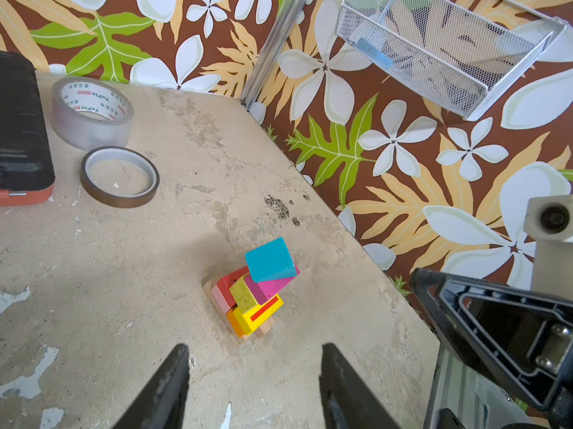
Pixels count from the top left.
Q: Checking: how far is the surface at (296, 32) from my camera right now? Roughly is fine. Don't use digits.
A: Six hundred forty-eight millimetres
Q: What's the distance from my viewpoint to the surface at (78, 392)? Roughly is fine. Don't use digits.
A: One hundred eighty-four millimetres
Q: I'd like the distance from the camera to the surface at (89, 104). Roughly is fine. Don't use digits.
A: Three hundred forty-seven millimetres
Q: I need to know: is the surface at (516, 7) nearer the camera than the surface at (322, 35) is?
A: Yep
